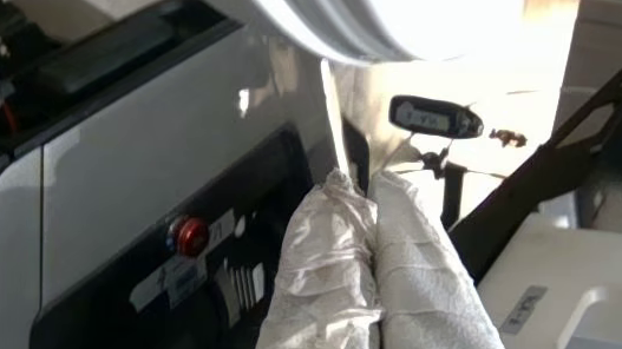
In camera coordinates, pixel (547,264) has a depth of 0.419 m.
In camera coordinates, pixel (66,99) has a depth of 0.446 m.
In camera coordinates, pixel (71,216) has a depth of 0.445 m.
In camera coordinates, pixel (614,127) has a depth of 0.559 m.
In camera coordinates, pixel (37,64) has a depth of 0.468 m.
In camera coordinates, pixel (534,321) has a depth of 0.384 m.
